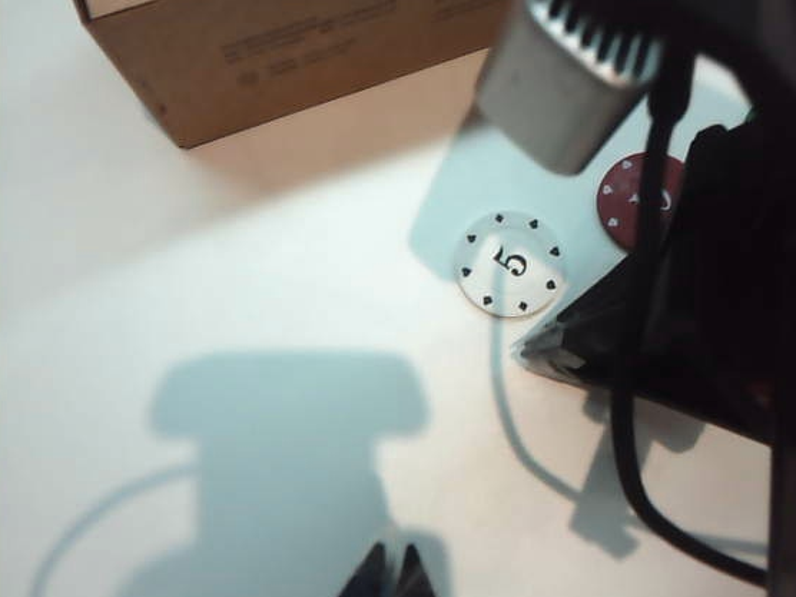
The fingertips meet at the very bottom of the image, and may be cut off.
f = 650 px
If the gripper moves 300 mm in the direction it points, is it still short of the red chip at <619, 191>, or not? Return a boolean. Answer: false
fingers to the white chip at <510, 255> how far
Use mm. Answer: 150 mm
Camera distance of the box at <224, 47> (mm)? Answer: 199 mm
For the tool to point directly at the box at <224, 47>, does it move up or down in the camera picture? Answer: up
